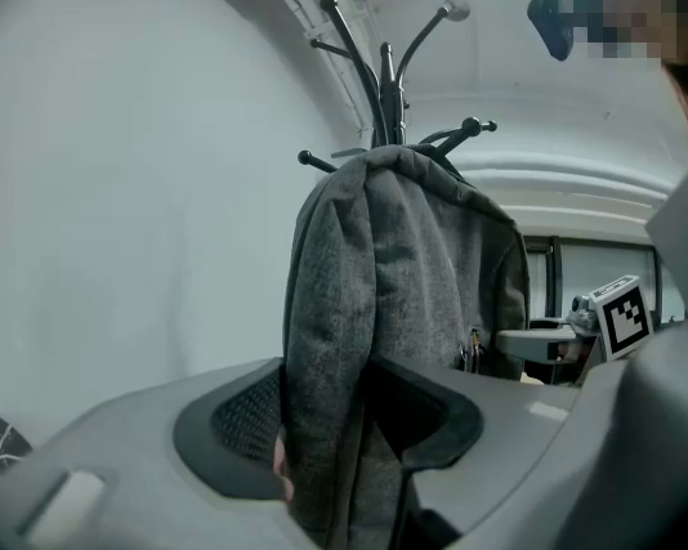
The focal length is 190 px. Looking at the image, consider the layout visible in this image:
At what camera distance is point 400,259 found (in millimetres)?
112

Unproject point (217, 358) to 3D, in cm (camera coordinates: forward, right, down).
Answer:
(69.8, -53.2, 36.6)

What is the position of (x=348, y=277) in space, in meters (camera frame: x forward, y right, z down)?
(0.096, 0.002, 0.001)

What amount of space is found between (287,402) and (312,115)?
5.776ft

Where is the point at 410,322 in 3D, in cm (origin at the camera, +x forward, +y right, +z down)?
(11.0, 3.9, 2.8)

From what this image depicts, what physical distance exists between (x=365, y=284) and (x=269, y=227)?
3.235 ft

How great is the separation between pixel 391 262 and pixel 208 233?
2.588 feet

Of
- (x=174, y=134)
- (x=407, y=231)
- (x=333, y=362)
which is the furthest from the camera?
(x=174, y=134)

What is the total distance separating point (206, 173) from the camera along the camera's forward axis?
603 mm

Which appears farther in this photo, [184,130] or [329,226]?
[184,130]

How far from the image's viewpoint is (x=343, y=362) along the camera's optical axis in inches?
3.53

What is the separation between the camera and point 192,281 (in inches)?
23.73

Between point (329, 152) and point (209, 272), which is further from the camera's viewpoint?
point (329, 152)

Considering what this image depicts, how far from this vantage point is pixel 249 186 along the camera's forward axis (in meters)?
0.813

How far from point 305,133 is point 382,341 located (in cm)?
155.0

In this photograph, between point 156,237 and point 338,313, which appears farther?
point 156,237

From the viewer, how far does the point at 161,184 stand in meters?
0.452

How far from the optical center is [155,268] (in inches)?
18.54

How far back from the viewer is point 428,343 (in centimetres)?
11.7

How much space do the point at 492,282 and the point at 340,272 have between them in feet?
0.549

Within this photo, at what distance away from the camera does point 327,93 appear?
1387 millimetres

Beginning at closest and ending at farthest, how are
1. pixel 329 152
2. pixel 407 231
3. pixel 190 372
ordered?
pixel 407 231 → pixel 190 372 → pixel 329 152

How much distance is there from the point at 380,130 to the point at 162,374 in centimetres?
91.9
